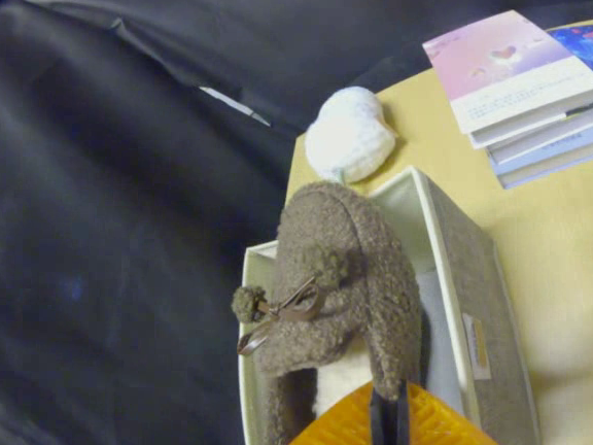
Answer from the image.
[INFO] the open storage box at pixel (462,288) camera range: 17.0 cm
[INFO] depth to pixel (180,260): 60.5 cm
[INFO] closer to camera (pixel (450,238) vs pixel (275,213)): pixel (450,238)
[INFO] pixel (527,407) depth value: 18.6 cm
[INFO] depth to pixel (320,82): 72.6 cm
